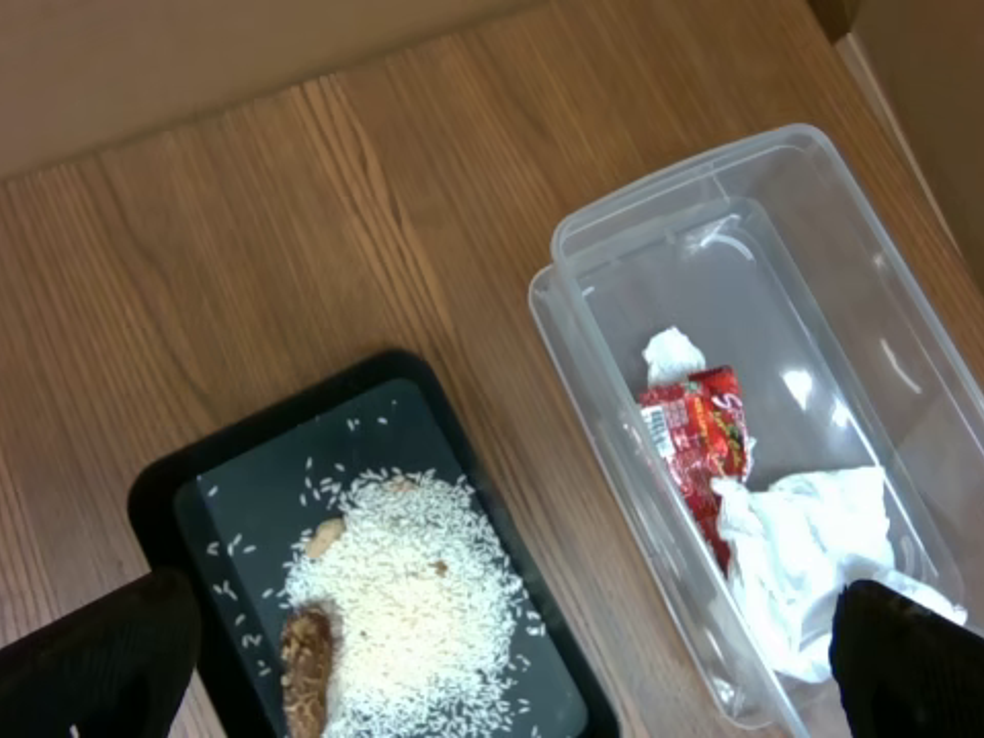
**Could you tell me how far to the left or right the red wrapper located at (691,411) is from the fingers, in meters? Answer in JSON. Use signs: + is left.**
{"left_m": -0.106}

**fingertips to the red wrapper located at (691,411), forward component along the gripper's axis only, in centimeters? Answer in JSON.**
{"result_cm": 28.7}

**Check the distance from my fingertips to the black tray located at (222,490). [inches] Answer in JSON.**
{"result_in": 14.0}

